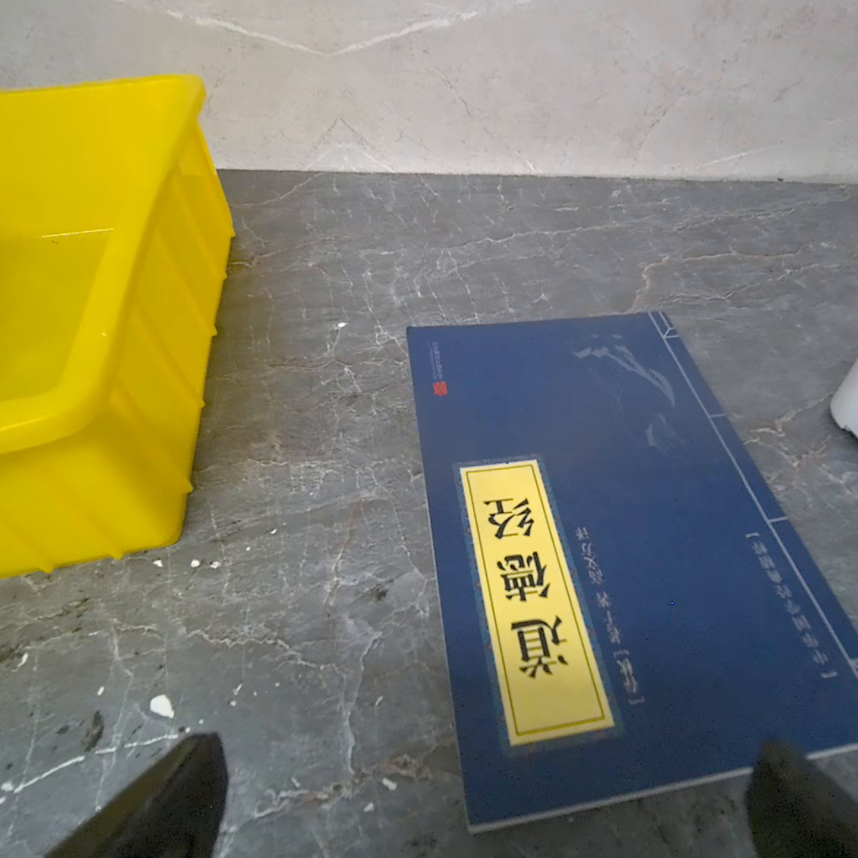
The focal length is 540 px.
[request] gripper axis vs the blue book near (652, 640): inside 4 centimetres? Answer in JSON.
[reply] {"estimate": false}
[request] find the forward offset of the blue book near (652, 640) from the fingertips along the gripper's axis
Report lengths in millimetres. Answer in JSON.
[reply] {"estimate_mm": 65}
